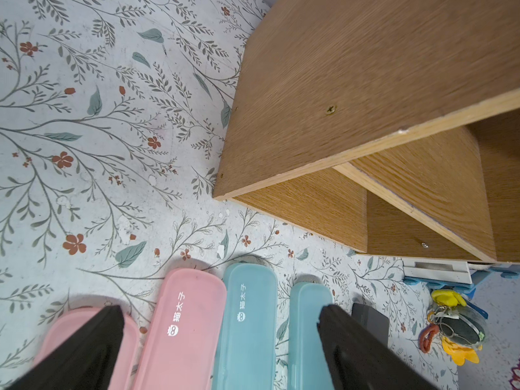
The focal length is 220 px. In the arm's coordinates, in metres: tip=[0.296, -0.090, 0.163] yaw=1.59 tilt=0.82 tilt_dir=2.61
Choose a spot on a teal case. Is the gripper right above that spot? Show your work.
Teal case: at (305, 320)
Where the gripper would land: (154, 273)
Error right in the image ≈ 0.207 m
Error up in the image ≈ -0.073 m
Image right, in the arm's axes = (cos(yaw), sin(yaw)) = (cos(1.59), sin(1.59)) = (-0.019, 1.000)
Image up, in the arm's axes = (-sin(yaw), cos(yaw)) = (-1.000, -0.019)
Move = error right * image right + error up * image up = 0.207 * (-0.019, 1.000) + (-0.073) * (-1.000, -0.019) = (0.069, 0.208) m
Goal = tip + move = (0.296, -0.090) + (0.069, 0.208) = (0.365, 0.118) m
Length of the move = sqrt(0.069^2 + 0.208^2) = 0.219 m
Lined up (within 0.02 m)? 0.219 >= 0.02, so no
